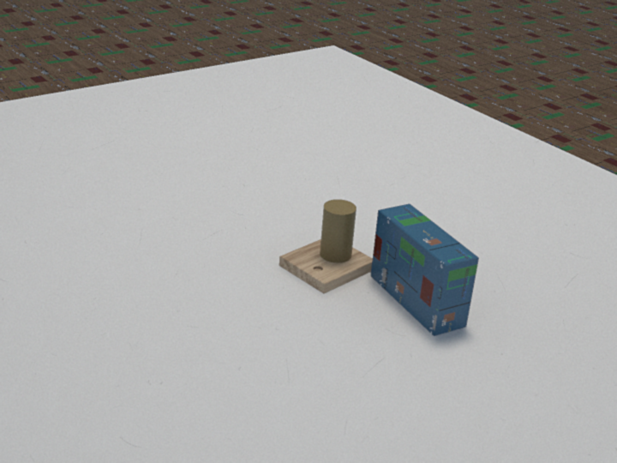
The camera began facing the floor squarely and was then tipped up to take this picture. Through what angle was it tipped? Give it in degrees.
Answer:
61
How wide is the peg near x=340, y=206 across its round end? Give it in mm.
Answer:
30
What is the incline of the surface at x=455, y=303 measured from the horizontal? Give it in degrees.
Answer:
90
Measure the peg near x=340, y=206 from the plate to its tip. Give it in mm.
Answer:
50
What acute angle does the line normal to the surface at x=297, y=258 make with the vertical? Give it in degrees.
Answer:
0
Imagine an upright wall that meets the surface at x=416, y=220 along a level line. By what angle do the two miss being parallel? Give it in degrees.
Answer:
90
